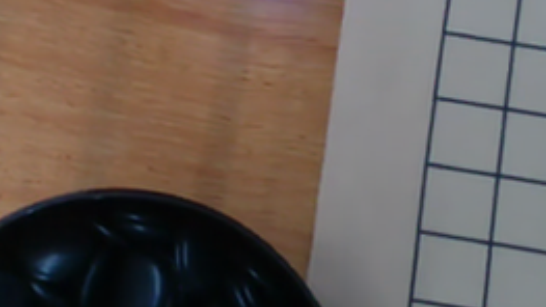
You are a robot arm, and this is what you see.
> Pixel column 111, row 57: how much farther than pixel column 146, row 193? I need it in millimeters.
Around 48 millimeters
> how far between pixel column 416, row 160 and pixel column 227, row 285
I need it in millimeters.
Around 85 millimeters
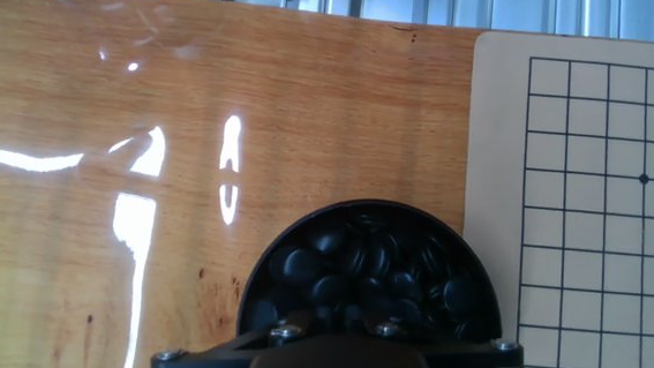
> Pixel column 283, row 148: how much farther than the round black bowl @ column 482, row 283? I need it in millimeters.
Around 48 millimeters
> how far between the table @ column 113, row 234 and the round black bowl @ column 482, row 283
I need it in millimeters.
Around 208 millimeters
